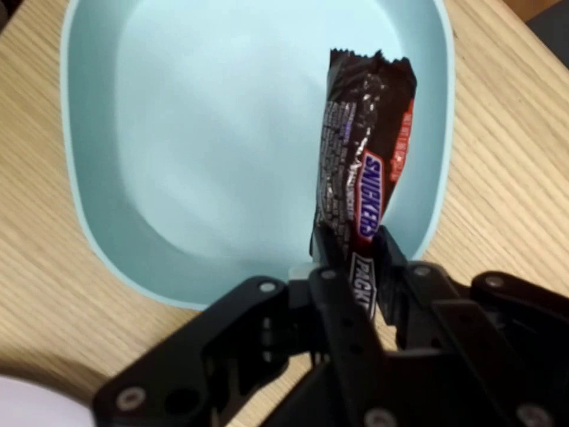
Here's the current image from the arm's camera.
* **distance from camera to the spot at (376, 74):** 0.143 metres
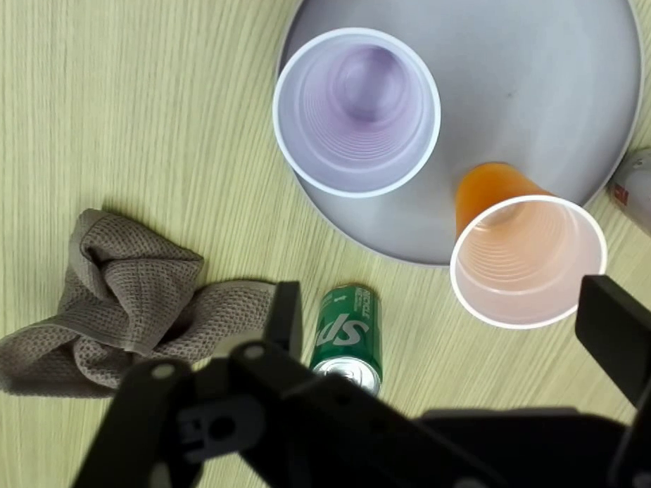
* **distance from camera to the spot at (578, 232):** 0.319 metres
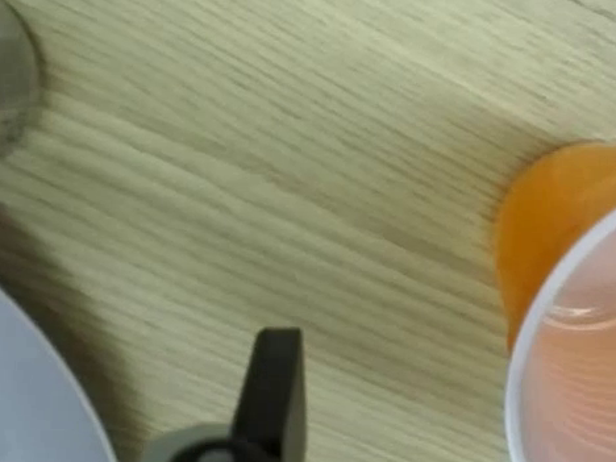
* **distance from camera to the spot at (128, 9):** 0.275 metres
